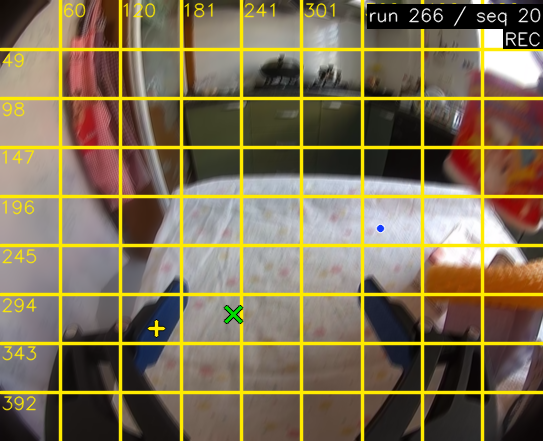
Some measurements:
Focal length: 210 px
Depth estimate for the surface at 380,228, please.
236 mm

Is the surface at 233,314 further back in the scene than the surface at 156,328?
Yes

